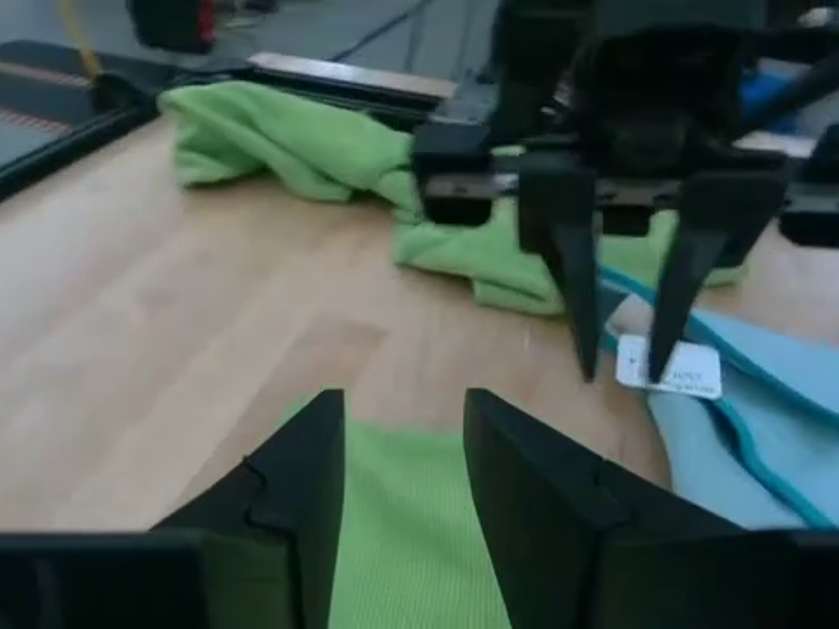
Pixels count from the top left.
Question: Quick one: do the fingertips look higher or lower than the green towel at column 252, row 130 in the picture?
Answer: Lower.

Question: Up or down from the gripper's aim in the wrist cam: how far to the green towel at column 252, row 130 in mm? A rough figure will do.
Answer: Up: 43 millimetres.

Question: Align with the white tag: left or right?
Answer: Right.

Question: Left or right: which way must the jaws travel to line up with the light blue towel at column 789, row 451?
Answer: Right.

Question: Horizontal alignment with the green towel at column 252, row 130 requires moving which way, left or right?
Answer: Left.

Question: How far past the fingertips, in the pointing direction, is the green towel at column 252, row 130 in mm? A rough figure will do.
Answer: 409 millimetres.

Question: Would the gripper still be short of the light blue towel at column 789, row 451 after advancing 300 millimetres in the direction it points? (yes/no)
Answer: No.

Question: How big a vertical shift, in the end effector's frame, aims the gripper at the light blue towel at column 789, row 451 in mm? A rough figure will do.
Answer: Down: 103 millimetres.

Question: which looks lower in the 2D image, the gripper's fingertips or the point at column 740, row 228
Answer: The gripper's fingertips.

